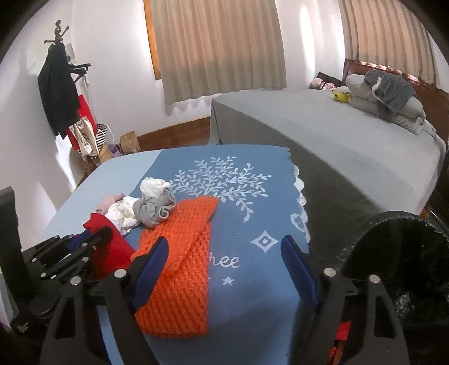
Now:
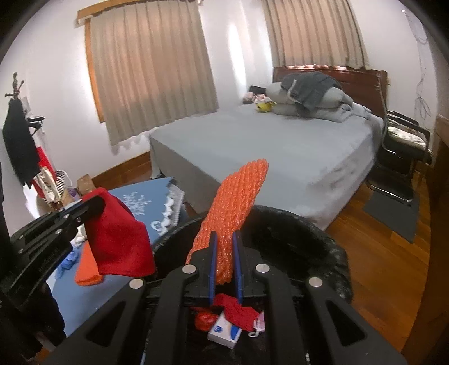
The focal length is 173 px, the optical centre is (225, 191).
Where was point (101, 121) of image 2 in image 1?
[157, 78]
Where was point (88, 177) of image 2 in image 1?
[134, 135]
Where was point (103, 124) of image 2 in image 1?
[158, 81]
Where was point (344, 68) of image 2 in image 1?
[416, 79]
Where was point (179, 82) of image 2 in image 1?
[248, 52]
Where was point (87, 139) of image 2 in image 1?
[138, 95]
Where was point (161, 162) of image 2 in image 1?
[223, 131]
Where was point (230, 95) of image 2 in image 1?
[298, 77]
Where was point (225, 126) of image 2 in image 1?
[308, 105]
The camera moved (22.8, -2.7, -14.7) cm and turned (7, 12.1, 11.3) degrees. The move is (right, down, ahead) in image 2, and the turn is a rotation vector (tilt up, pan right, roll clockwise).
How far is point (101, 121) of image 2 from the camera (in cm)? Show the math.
In image 1: (157, 78)
Lens distortion: too large to triangulate
Estimated depth ≈ 164.9 cm
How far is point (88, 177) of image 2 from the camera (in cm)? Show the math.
In image 1: (134, 135)
Lens distortion: too large to triangulate
Estimated depth ≈ 175.0 cm
